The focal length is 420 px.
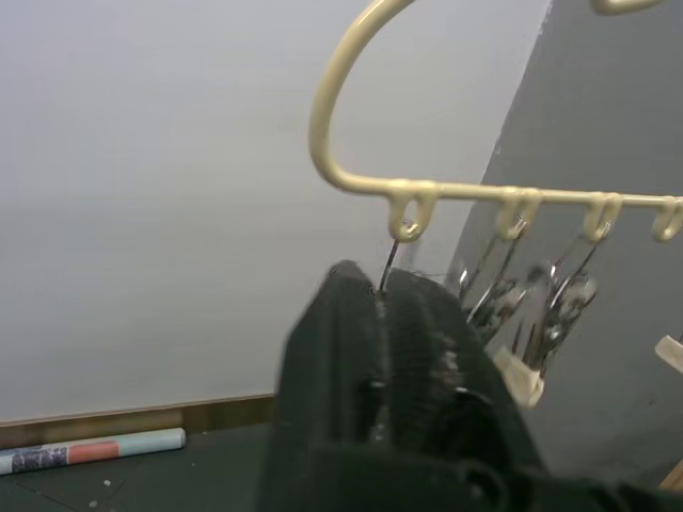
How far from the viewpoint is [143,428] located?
89.5 centimetres

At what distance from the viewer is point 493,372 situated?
7.0 centimetres

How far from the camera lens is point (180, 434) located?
0.933 metres

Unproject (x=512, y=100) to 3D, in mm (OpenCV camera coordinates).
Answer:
(378, -341, 896)

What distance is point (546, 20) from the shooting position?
2.556 feet

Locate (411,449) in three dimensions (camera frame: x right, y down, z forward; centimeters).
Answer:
(1.1, 3.0, 6.6)

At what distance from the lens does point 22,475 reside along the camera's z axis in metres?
0.819

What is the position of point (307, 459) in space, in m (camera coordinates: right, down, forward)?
(-0.004, 0.024, 0.050)

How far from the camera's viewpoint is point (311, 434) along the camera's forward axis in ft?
0.196

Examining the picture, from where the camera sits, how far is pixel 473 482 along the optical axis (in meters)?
0.050

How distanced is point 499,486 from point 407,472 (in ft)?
0.037

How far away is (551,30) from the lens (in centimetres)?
77.7

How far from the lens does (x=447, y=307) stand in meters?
0.077
